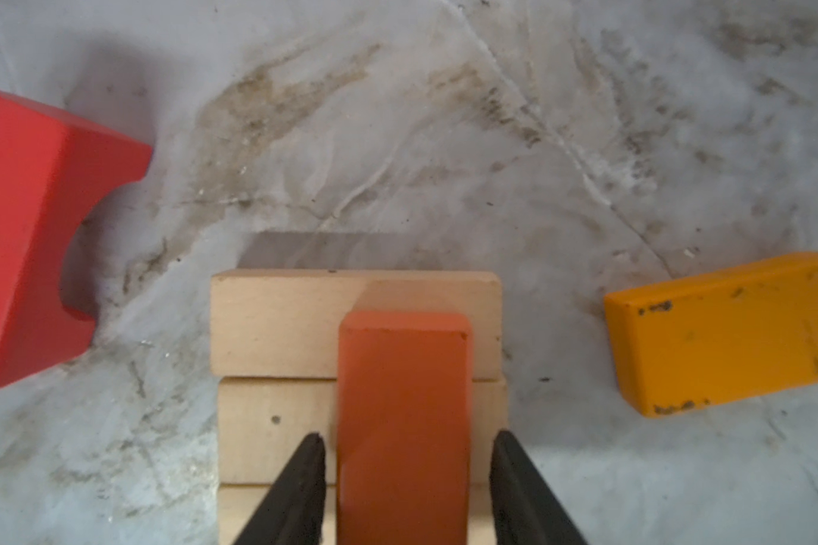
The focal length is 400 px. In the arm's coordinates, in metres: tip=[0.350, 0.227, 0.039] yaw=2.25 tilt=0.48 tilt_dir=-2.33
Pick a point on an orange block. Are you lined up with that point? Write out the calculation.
Orange block: at (403, 354)
Spot straight below the gripper: (404, 454)
Offset right in the picture ≈ 0.001 m
Offset up in the picture ≈ 0.025 m
Picture right, in the arm's axes = (cos(yaw), sin(yaw)) = (cos(2.25), sin(2.25)) = (-0.628, 0.778)
Picture up, in the arm's axes = (-sin(yaw), cos(yaw)) = (-0.778, -0.628)
Move = offset right * picture right + offset up * picture up = 0.001 * (-0.628, 0.778) + 0.025 * (-0.778, -0.628) = (-0.020, -0.015) m
New position = tip + move = (0.350, 0.227) + (-0.020, -0.015) = (0.330, 0.212) m
Length of the move = sqrt((-0.020)^2 + (-0.015)^2) = 0.025 m
Lined up (within 0.02 m)? 0.025 >= 0.02, so no
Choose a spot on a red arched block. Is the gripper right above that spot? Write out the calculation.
Red arched block: at (19, 163)
Spot straight below the gripper: (404, 454)
Offset right in the picture ≈ -0.084 m
Offset up in the picture ≈ 0.064 m
Picture right, in the arm's axes = (cos(yaw), sin(yaw)) = (cos(2.25), sin(2.25)) = (-0.628, 0.778)
Picture up, in the arm's axes = (-sin(yaw), cos(yaw)) = (-0.778, -0.628)
Move = offset right * picture right + offset up * picture up = -0.084 * (-0.628, 0.778) + 0.064 * (-0.778, -0.628) = (0.003, -0.106) m
New position = tip + move = (0.350, 0.227) + (0.003, -0.106) = (0.353, 0.121) m
Length of the move = sqrt(0.003^2 + (-0.106)^2) = 0.106 m
Lined up (within 0.02 m)? 0.106 >= 0.02, so no
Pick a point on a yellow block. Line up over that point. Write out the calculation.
Yellow block: at (753, 329)
Spot straight below the gripper: (404, 454)
Offset right in the picture ≈ 0.087 m
Offset up in the picture ≈ 0.026 m
Picture right, in the arm's axes = (cos(yaw), sin(yaw)) = (cos(2.25), sin(2.25)) = (-0.628, 0.778)
Picture up, in the arm's axes = (-sin(yaw), cos(yaw)) = (-0.778, -0.628)
Move = offset right * picture right + offset up * picture up = 0.087 * (-0.628, 0.778) + 0.026 * (-0.778, -0.628) = (-0.075, 0.051) m
New position = tip + move = (0.350, 0.227) + (-0.075, 0.051) = (0.275, 0.278) m
Length of the move = sqrt((-0.075)^2 + 0.051^2) = 0.091 m
Lined up before the move (within 0.02 m)? 0.091 >= 0.02, so no
